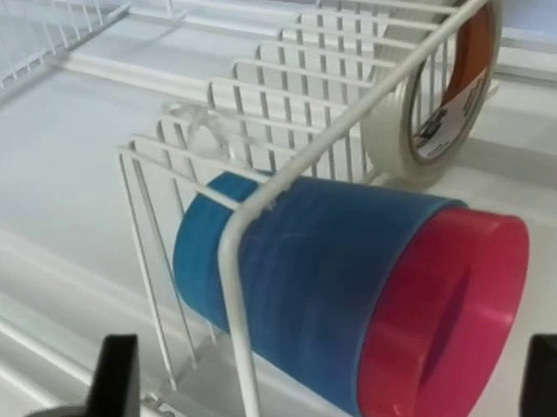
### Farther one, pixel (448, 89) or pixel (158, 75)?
pixel (158, 75)

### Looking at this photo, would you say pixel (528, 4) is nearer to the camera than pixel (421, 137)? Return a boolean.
false

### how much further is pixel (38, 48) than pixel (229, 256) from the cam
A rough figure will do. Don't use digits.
forty-two centimetres

